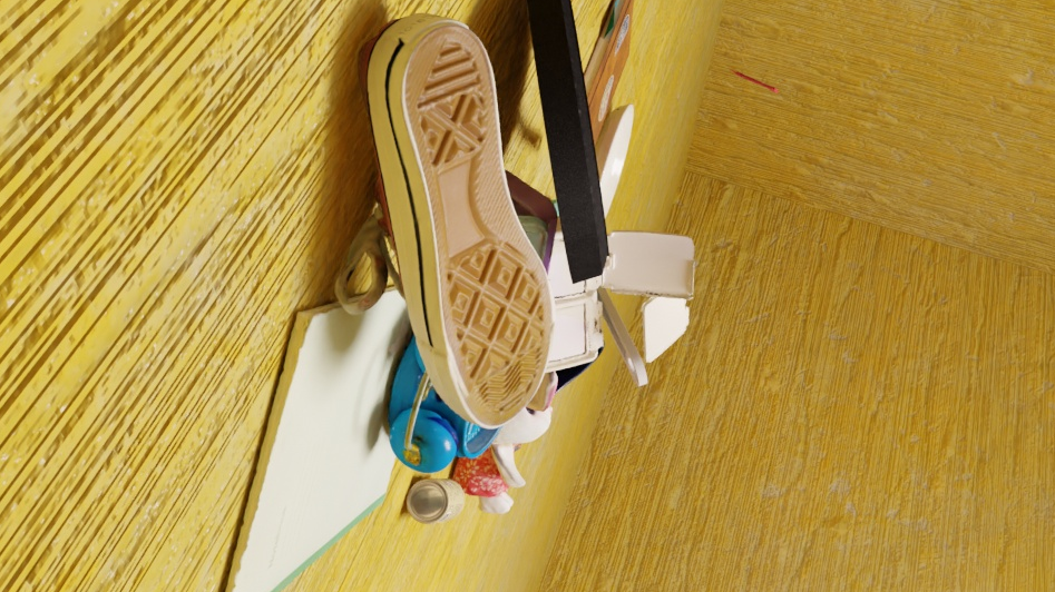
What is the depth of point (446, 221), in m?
0.511
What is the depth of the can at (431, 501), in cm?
91.0
